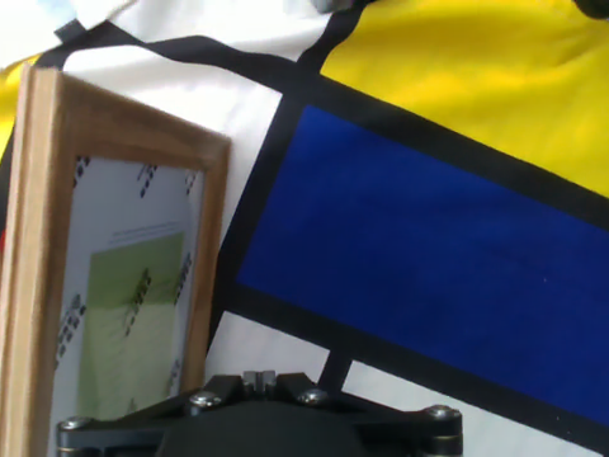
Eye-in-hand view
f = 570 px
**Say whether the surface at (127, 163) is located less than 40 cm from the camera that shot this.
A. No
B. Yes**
B

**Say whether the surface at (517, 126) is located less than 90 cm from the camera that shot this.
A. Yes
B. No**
A

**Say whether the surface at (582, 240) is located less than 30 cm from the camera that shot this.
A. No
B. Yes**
A

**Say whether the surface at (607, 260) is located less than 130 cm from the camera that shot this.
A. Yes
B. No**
A

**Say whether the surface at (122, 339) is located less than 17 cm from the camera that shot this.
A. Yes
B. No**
B

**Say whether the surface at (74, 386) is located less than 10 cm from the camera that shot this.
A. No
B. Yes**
A

